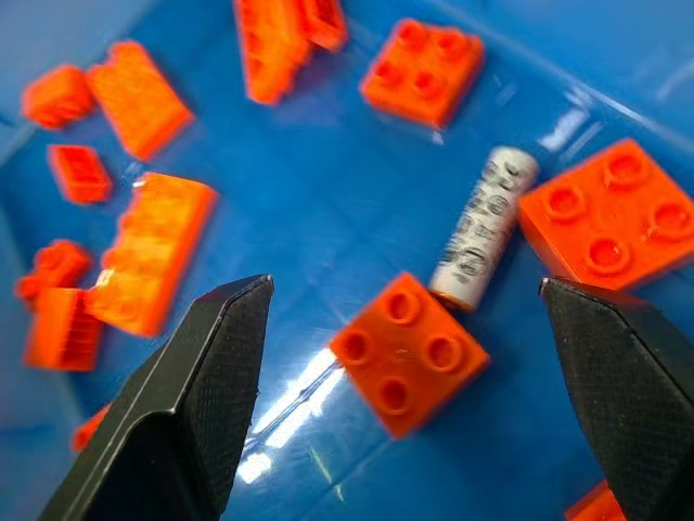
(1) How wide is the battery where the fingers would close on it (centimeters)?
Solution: 1.5
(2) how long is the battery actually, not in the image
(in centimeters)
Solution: 5.0
